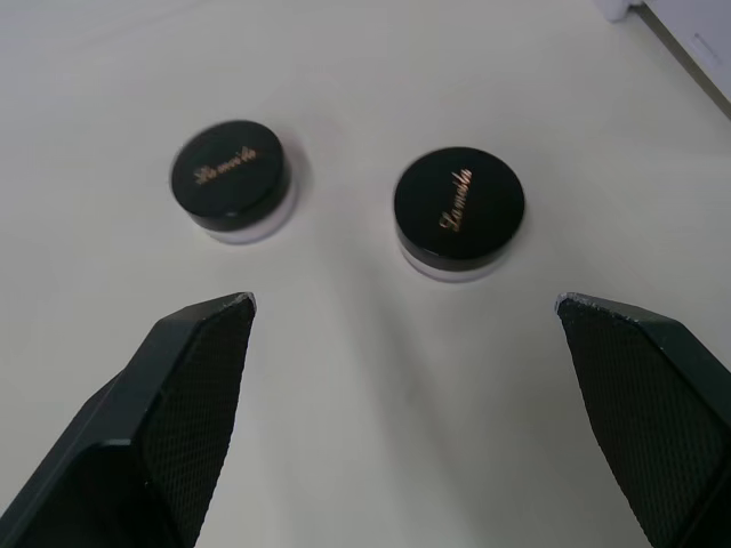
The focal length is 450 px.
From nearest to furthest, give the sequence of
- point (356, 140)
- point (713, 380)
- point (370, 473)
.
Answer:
point (713, 380), point (370, 473), point (356, 140)

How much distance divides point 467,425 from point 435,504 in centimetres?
2.9

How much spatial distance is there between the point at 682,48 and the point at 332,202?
18.8 cm

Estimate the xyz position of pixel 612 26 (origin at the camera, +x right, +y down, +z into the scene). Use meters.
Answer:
(0.130, -0.128, 0.231)

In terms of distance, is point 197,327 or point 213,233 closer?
point 197,327

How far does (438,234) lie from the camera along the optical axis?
0.582ft

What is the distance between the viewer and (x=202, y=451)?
7.0cm

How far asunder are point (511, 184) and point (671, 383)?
0.419 feet

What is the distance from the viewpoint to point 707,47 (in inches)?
7.69

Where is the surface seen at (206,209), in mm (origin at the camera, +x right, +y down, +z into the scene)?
(-69, -27, 196)

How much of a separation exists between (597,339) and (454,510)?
0.097 metres

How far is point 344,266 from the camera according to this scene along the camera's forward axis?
202 millimetres

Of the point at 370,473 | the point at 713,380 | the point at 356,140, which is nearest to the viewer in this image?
the point at 713,380

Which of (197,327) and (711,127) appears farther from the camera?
(711,127)

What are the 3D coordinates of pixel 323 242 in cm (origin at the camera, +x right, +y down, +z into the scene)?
(-1.8, -1.3, 20.9)

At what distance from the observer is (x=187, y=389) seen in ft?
0.214

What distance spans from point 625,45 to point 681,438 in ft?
0.760

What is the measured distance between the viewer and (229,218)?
196 mm

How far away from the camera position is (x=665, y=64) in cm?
21.6

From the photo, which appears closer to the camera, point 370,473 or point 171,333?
point 171,333

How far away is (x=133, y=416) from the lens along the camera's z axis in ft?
0.184

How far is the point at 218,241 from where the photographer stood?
218 millimetres

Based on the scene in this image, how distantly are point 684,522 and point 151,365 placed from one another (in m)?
0.078
